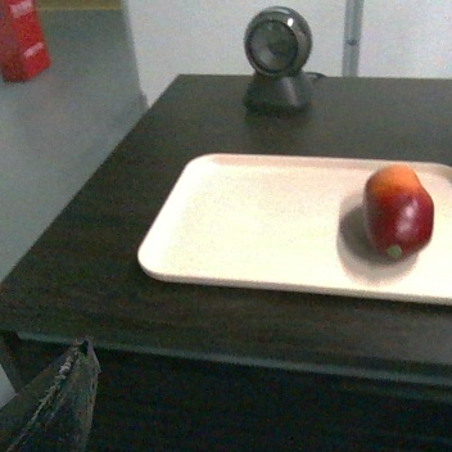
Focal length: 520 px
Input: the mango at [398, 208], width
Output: 0.058m.
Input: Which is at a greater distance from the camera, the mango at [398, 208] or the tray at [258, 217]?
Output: The tray.
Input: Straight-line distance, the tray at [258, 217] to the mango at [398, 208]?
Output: 0.148m.
